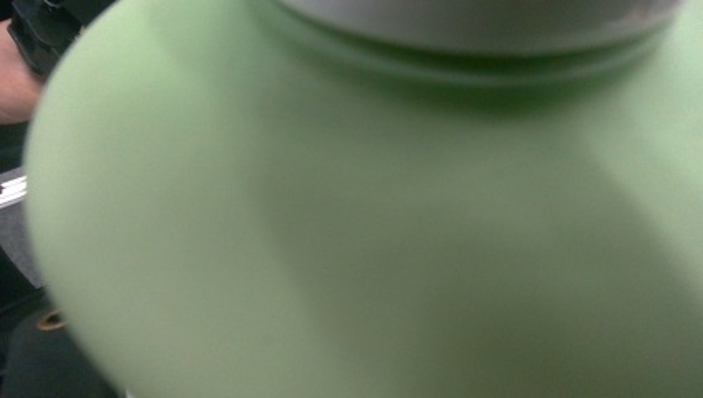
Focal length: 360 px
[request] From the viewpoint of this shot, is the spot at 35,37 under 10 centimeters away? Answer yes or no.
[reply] no
